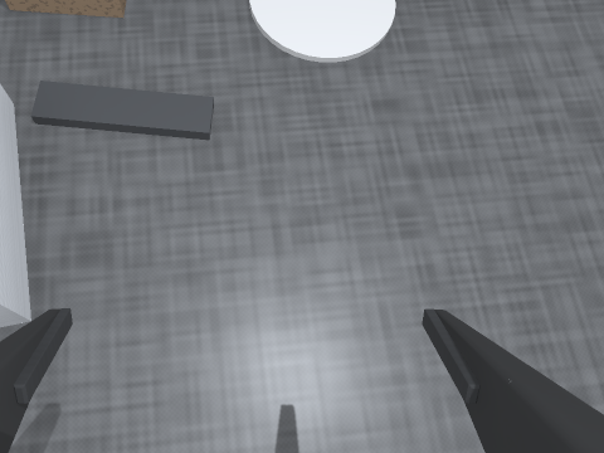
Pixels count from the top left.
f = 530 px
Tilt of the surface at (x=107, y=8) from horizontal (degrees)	90
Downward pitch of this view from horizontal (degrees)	68
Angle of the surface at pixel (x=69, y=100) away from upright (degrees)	90
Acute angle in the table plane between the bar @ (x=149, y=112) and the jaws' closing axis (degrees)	5
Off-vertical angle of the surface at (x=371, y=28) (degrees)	90
